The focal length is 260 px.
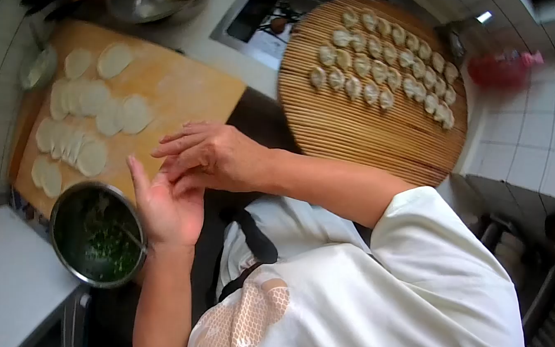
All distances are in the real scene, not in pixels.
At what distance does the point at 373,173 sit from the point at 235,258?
24.5 cm

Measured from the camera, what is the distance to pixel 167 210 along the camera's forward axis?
25.1 centimetres

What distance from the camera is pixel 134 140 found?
439 millimetres

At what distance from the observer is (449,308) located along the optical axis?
14.4 cm

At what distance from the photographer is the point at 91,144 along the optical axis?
431 mm

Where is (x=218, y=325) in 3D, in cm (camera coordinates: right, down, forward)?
(-6.6, 17.2, 24.8)

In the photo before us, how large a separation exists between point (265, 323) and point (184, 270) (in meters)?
0.116

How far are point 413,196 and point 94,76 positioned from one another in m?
0.620

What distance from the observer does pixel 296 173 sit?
0.953 ft

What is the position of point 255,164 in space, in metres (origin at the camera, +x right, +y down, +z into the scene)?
(-0.024, -0.010, 0.279)

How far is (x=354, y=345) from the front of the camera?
16.6 centimetres

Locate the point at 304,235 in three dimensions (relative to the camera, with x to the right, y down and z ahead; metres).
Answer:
(0.045, 0.103, 0.414)

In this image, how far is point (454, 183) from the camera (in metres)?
0.573

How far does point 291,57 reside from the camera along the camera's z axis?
0.512m

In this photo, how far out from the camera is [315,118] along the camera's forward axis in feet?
1.723

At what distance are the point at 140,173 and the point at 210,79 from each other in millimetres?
255
